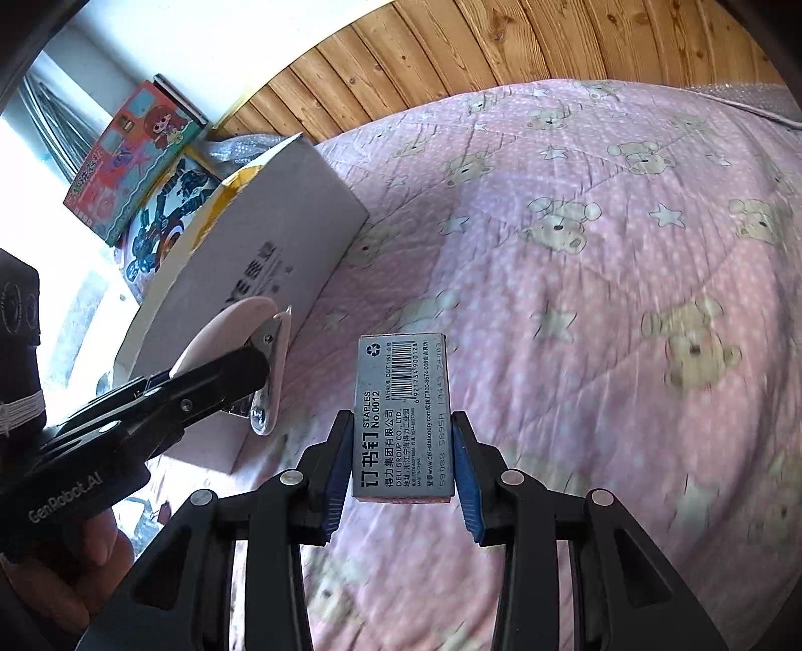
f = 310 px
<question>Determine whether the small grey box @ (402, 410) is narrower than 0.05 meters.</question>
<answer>Yes</answer>
